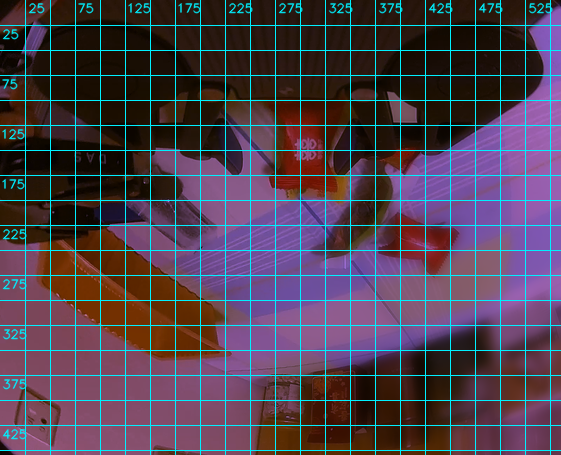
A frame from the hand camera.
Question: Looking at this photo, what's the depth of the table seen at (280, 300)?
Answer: Looks like 322 millimetres.

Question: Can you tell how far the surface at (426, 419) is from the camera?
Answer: I'd say 335 millimetres.

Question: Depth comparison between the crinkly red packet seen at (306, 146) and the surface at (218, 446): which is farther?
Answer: It would be the surface at (218, 446).

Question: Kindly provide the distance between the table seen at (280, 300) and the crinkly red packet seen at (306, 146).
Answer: Around 219 millimetres.

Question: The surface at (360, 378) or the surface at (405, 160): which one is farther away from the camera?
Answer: Looks like the surface at (360, 378).

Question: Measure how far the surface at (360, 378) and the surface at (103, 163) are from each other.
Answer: My estimate is 552 millimetres.

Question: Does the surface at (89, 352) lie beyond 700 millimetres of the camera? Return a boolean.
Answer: false

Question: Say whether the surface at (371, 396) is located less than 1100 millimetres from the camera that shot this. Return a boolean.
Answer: true

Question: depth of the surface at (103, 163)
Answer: Close to 114 millimetres.

